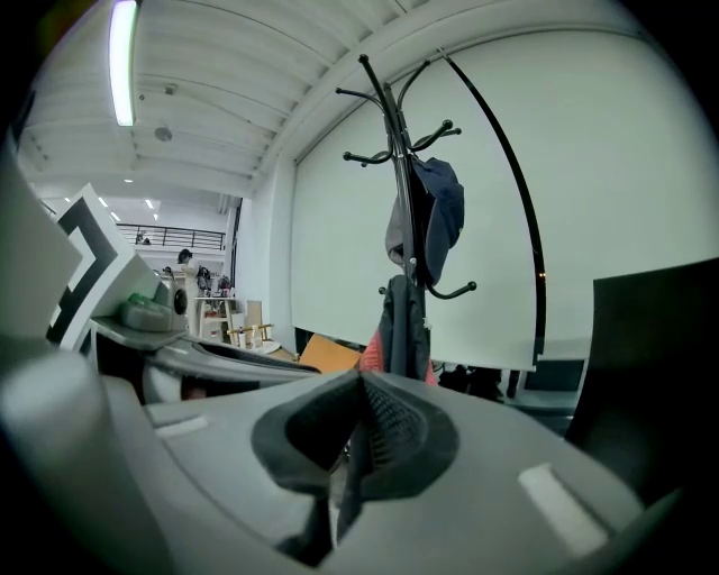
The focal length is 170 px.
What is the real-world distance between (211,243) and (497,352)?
28.177 ft

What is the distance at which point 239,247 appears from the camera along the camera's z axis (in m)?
2.791

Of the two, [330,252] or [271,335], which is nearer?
[330,252]

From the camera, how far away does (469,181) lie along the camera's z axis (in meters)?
0.552

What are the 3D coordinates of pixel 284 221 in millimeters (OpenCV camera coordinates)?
(-761, -645, 1561)

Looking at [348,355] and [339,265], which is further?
[339,265]

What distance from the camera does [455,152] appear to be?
0.575 meters

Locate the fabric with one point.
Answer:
(400,331)

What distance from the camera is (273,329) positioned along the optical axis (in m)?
1.439

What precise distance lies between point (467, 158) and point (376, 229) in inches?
21.49

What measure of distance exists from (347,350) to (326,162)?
1.468m

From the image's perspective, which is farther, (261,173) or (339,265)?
(261,173)

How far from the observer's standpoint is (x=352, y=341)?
0.982 meters

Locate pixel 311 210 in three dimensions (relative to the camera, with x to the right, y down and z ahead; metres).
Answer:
(-0.417, -0.645, 1.350)

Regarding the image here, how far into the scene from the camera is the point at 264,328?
1.333m

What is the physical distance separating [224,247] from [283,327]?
22.351 ft

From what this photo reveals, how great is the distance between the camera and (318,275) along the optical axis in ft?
4.069

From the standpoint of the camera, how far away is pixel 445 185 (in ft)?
0.802
